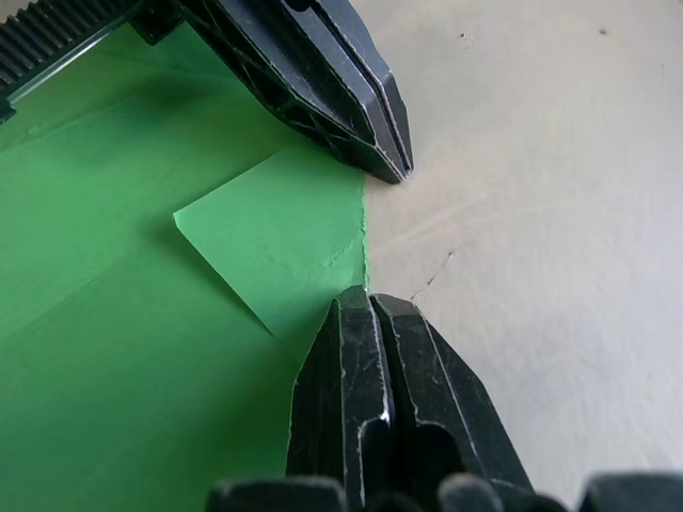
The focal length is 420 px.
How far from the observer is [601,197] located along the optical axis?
0.117m

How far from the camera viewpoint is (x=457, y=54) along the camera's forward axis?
138 millimetres

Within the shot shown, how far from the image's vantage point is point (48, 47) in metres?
0.100

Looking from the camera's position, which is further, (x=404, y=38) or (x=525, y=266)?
(x=404, y=38)

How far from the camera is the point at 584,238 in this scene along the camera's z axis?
11.1 centimetres

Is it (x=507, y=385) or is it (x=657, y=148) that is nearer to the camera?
(x=507, y=385)

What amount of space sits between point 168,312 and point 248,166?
0.149 ft

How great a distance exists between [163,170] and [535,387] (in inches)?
4.40

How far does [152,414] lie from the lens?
0.305ft

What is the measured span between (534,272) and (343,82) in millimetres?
68

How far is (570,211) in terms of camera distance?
11.5cm

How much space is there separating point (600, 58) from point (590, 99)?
0.071ft

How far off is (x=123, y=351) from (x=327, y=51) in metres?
0.086

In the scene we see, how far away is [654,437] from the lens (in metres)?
0.090

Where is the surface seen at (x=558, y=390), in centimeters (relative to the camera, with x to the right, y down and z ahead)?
(4.9, 3.1, 9.4)

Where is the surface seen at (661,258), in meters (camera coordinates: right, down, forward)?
(0.085, 0.001, 0.109)

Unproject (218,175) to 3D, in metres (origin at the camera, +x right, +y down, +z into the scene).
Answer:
(-0.035, -0.022, 0.118)

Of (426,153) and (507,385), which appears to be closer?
(507,385)

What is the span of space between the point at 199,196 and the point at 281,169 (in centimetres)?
2.4

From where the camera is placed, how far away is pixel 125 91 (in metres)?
0.128

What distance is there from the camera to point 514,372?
9.6cm
